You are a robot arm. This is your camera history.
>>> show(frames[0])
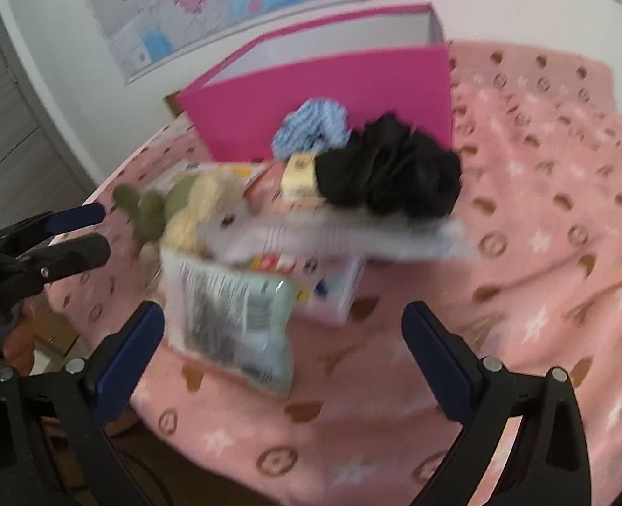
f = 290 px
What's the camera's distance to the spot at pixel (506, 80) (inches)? Approximately 11.4 in
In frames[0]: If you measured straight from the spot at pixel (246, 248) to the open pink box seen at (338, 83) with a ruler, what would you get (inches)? Approximately 6.1 in
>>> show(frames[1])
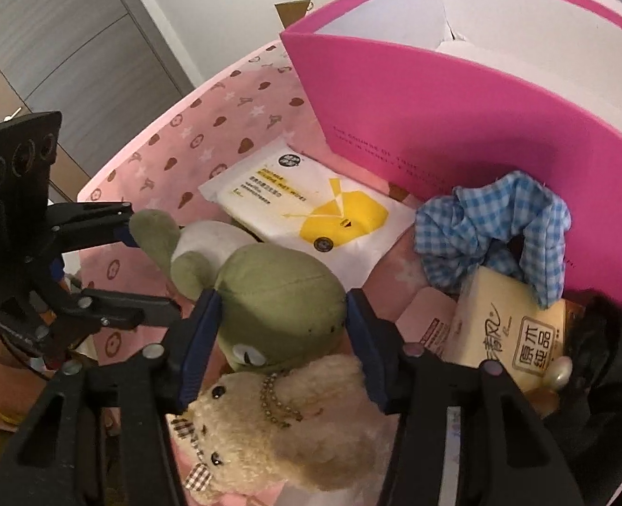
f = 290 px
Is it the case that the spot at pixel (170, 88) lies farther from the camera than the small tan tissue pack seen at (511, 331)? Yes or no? Yes
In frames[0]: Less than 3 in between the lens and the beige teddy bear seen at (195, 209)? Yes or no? No
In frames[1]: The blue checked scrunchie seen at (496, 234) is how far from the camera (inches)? Approximately 4.1 in
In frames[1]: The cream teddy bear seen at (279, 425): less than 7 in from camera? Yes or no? Yes
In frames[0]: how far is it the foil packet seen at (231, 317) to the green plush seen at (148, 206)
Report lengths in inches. Approximately 5.6 in
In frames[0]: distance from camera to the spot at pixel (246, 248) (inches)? Approximately 6.0 in
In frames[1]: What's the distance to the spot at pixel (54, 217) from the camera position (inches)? Approximately 5.7 in
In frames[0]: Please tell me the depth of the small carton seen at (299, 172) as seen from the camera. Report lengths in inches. Approximately 8.3 in
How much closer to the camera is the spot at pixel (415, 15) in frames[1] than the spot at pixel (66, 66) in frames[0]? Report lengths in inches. 16.8 in
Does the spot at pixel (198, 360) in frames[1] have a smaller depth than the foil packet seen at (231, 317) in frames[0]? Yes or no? Yes
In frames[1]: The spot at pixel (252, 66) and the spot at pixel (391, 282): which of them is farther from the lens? The spot at pixel (252, 66)
